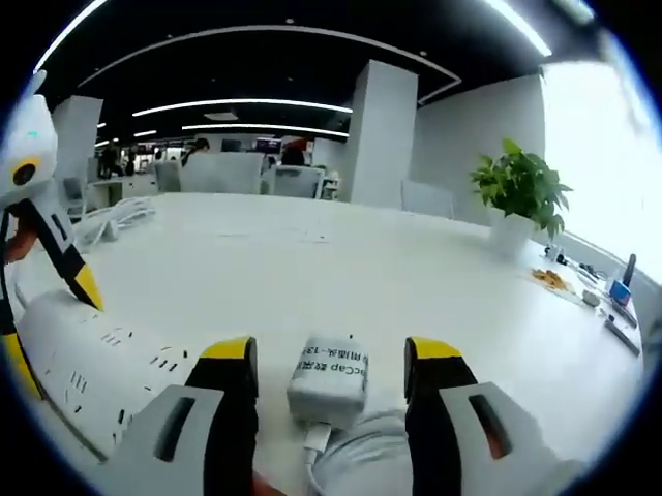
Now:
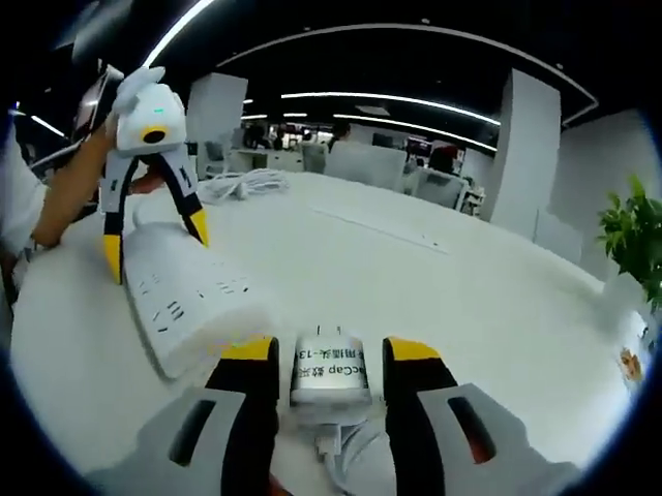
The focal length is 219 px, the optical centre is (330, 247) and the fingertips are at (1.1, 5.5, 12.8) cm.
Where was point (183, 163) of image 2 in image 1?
[54, 208]
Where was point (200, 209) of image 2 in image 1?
[83, 264]
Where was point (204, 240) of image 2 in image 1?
[97, 303]
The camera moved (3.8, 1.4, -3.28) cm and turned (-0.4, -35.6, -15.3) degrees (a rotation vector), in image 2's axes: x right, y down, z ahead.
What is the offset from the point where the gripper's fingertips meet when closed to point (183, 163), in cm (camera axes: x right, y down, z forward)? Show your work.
Same point in image 1: (54, 208)
Lens distortion: too large to triangulate
Estimated depth ≈ 19.5 cm
Right of the camera ≈ -16.6 cm
Down from the camera ≈ -9.5 cm
From the fingertips = (right, down, depth) - fingertips = (-16.6, -9.5, 19.5) - (1.1, 5.5, 12.8) = (-17.7, -15.0, 6.7) cm
Would the fingertips close on that exact spot? no
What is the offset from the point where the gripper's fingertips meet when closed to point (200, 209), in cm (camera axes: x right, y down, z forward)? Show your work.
Same point in image 1: (83, 264)
Lens distortion: too large to triangulate
Estimated depth ≈ 21.7 cm
Right of the camera ≈ -14.9 cm
Down from the camera ≈ -4.4 cm
From the fingertips = (right, down, depth) - fingertips = (-14.9, -4.4, 21.7) - (1.1, 5.5, 12.8) = (-16.0, -9.9, 8.9) cm
Would the fingertips close on that exact spot? no
